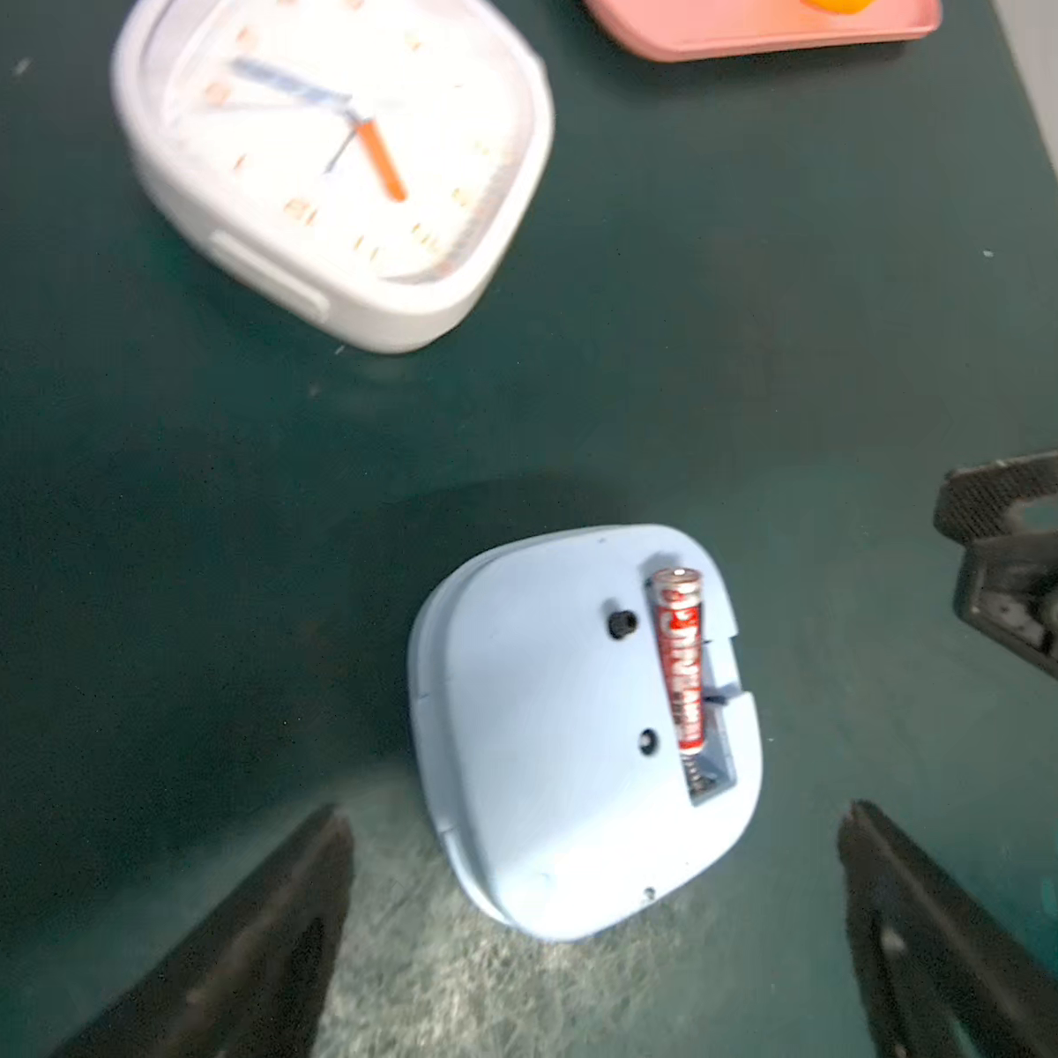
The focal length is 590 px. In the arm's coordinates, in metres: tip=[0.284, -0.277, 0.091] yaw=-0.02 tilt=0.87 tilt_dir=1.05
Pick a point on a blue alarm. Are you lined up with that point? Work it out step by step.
Blue alarm: pixel (553, 732)
Spot straight below the gripper: (506, 806)
Gap right in the image ≈ 0.011 m
Gap up in the image ≈ 0.014 m
Image right, in the arm's axes = (cos(yaw), sin(yaw)) = (cos(-0.02), sin(-0.02)) = (1.000, -0.020)
Image up, in the arm's axes = (-sin(yaw), cos(yaw)) = (0.020, 1.000)
Move = gap right × image right + gap up × image up = 0.011 × (1.000, -0.020) + 0.014 × (0.020, 1.000) = (0.011, 0.014) m
New position = tip + move = (0.284, -0.277) + (0.011, 0.014) = (0.295, -0.263) m
Distance to move = √(0.011² + 0.014²) = 0.018 m
Lined up (within 0.02 m)? 0.018 < 0.02, so yes
